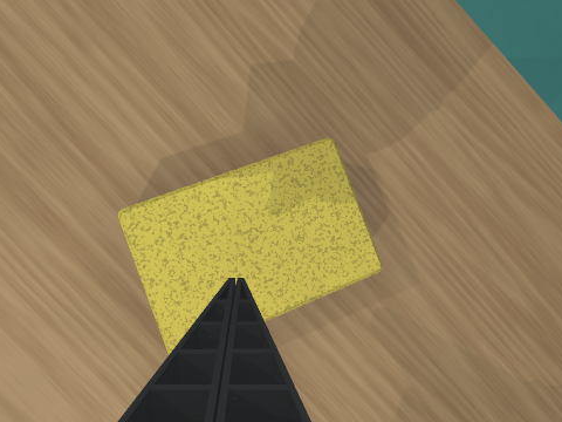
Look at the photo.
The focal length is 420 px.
Depth estimate for the sponge @ x=252, y=236, please. 8.0 inches
Please estimate how far the sponge @ x=252, y=236 lies from the surface at x=337, y=304. 3.1 inches
Assess if the surface at x=98, y=154 is at a larger distance from the camera than the surface at x=498, y=237. (yes/no) no
Next: the surface at x=467, y=215 or the surface at x=120, y=162, which is closer to the camera? the surface at x=120, y=162
4.5 inches — is the surface at x=286, y=76 closer than that to the camera? (yes/no) no
Distance from camera to the surface at x=327, y=420: does it exceed 7 inches? (yes/no) yes
